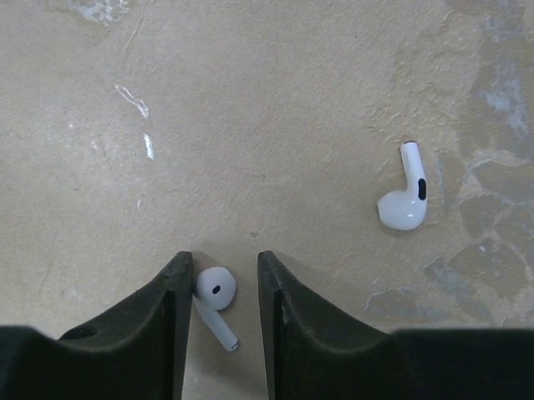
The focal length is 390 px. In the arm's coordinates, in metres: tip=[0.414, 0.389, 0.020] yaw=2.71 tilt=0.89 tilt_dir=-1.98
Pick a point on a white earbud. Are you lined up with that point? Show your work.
White earbud: pixel (215, 285)
Spot straight below the gripper: (225, 258)
Gap right in the picture ≈ -0.003 m
Gap up in the picture ≈ -0.010 m
Picture right, in the arm's axes = (cos(yaw), sin(yaw)) = (cos(2.71), sin(2.71)) = (-0.908, 0.418)
Picture up, in the arm's axes = (-sin(yaw), cos(yaw)) = (-0.418, -0.908)
Move = gap right × picture right + gap up × picture up = -0.003 × (-0.908, 0.418) + (-0.010) × (-0.418, -0.908) = (0.007, 0.008) m
Goal = tip + move = (0.414, 0.389) + (0.007, 0.008) = (0.421, 0.397) m
Length of the move = √(0.007² + 0.008²) = 0.011 m
Lined up (within 0.02 m)? 0.011 < 0.02, so yes
